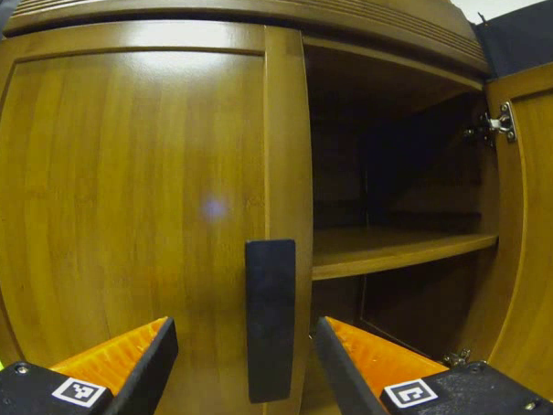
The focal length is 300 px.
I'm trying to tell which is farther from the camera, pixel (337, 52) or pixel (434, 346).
pixel (434, 346)

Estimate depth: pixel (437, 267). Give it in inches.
15.9

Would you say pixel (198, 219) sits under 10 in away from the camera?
Yep

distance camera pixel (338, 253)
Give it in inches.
10.7

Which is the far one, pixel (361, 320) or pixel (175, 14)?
pixel (361, 320)

